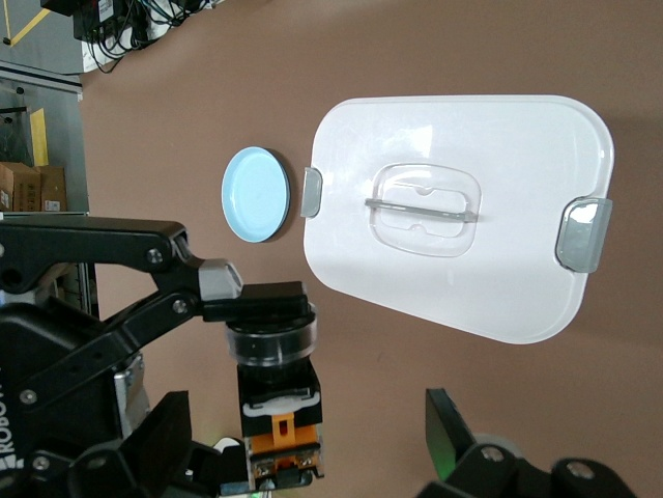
Taking the spot at column 345, row 339 as the reference, how far behind it is the spot at column 183, row 388 in depth in cm? Answer: The camera's distance to the spot at column 183, row 388 is greater than its distance to the spot at column 345, row 339 by 31.6cm.
camera to the spot at column 559, row 342 longer than camera to the spot at column 259, row 273? Answer: No.
Quick one: depth of the spot at column 537, row 177 in cm? Answer: The camera is separated from the spot at column 537, row 177 by 36.6cm.
whats closer to the camera the spot at column 219, row 85 or the spot at column 561, row 141 Answer: Between the spot at column 219, row 85 and the spot at column 561, row 141, the one closer to the camera is the spot at column 561, row 141.
Say how far the spot at column 561, row 141 is from the spot at column 345, row 339. (in cm) Answer: The vector from the spot at column 561, row 141 to the spot at column 345, row 339 has a length of 46.6cm.
Find the real distance, not the image one, between the spot at column 259, row 273 and the spot at column 183, row 388. (in cm) Answer: The distance of the spot at column 259, row 273 from the spot at column 183, row 388 is about 43.3cm.
